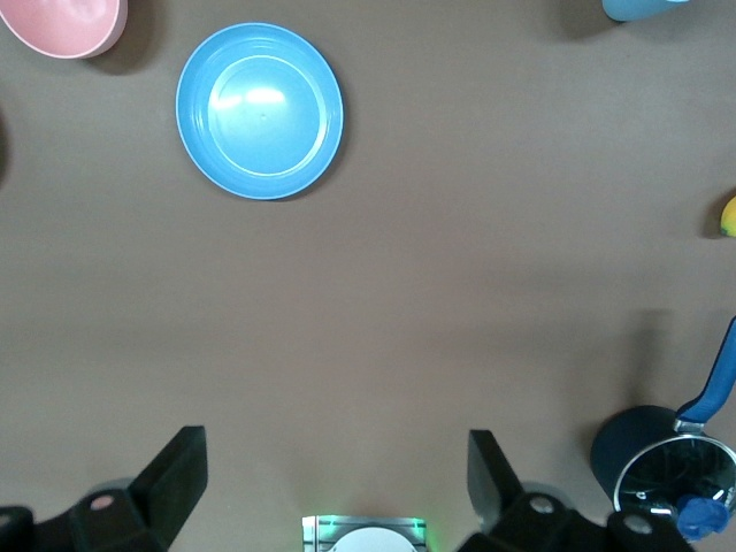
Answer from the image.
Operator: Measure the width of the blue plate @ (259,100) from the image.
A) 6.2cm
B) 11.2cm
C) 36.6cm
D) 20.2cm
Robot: D)
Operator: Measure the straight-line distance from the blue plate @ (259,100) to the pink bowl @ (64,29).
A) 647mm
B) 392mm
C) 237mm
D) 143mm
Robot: C)
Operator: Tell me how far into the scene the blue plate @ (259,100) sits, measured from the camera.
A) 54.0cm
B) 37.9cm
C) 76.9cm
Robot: A)
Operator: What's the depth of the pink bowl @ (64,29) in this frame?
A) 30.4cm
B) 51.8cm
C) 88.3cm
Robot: B)
